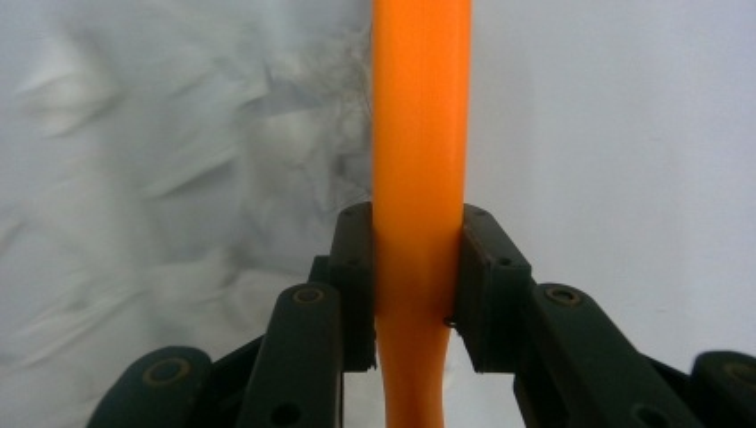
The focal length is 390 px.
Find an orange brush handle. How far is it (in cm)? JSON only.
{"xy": [421, 27], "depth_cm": 8.0}
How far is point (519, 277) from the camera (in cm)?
7.5
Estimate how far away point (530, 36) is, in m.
0.163
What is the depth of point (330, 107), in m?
0.154
